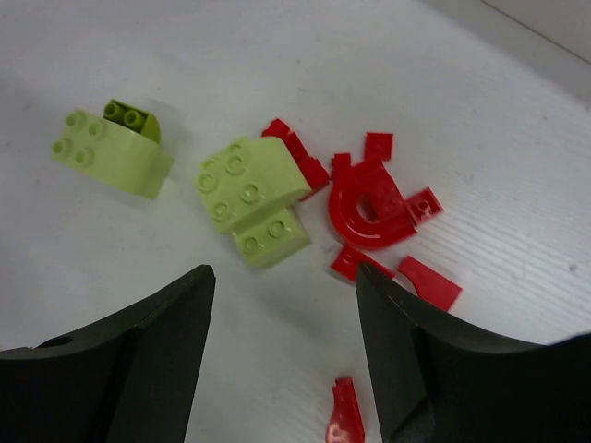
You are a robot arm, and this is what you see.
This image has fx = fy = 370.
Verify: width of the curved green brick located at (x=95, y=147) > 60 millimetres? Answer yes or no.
no

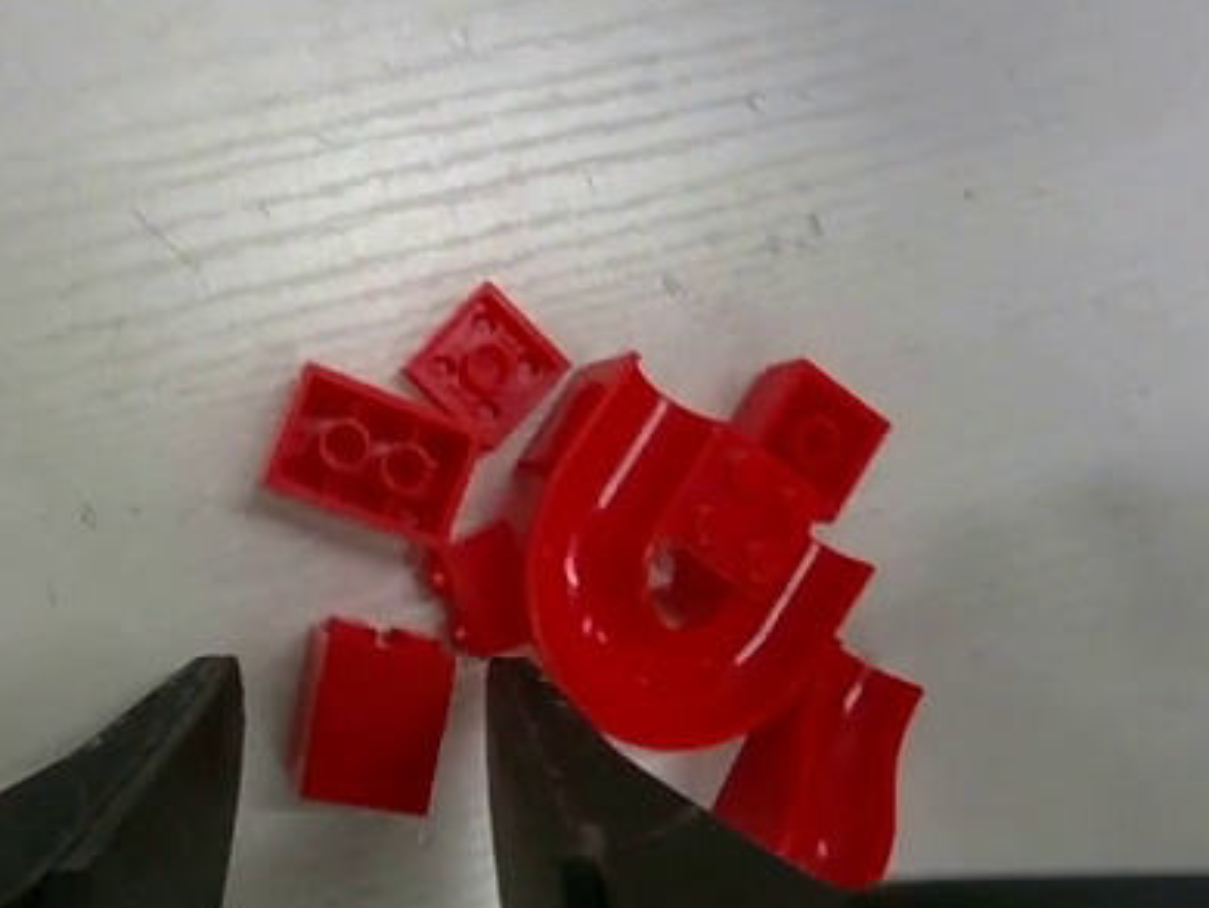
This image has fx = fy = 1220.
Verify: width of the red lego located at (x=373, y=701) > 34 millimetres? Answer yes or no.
no

